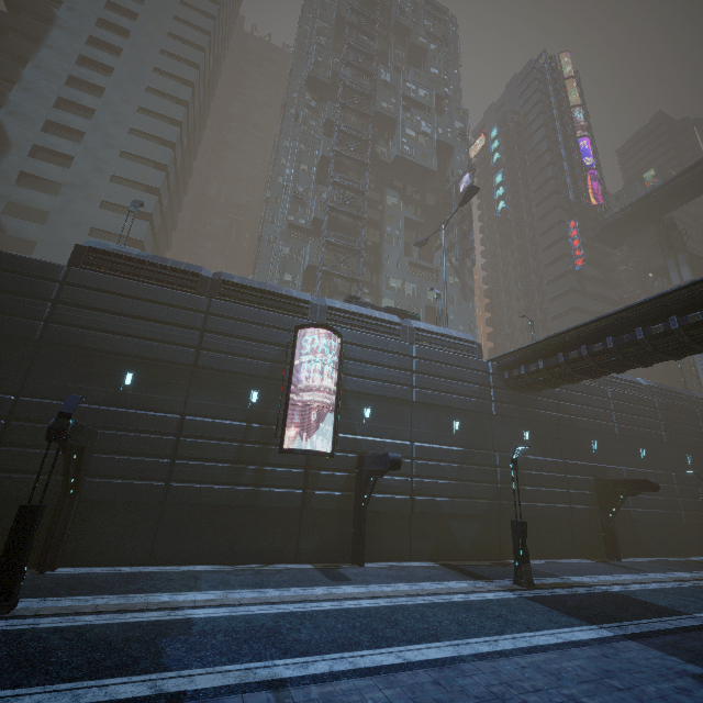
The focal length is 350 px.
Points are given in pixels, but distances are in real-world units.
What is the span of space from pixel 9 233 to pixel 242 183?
54.8 meters

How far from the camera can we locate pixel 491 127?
248ft

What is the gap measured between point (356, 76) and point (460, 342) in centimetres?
4676

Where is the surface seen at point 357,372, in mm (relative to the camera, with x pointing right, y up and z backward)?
(341, -1207, -19812)

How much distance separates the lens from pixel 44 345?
14773 mm

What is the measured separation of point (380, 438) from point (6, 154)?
126ft

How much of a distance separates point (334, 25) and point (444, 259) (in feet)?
153

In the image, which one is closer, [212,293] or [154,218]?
[212,293]

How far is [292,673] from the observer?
23.0ft

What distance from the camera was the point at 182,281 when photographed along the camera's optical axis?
17.9 meters

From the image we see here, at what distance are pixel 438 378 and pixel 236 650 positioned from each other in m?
17.0

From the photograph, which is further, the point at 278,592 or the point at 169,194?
the point at 169,194

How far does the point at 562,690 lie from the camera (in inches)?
279

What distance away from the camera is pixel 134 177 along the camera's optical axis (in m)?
32.9

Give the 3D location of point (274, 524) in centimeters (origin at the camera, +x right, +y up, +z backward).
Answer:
(-355, -792, -1609)

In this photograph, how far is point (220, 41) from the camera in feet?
161

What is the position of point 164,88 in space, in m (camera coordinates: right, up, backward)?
(-19.71, 27.69, -37.00)

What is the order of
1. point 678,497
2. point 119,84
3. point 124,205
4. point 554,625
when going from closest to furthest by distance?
point 554,625, point 678,497, point 124,205, point 119,84

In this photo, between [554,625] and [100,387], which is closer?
[554,625]

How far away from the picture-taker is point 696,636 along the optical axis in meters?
10.5

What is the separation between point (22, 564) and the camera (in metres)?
9.09

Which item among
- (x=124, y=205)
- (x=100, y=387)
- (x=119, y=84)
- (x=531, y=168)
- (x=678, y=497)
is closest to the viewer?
(x=100, y=387)

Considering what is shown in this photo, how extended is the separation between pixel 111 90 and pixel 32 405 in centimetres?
3645
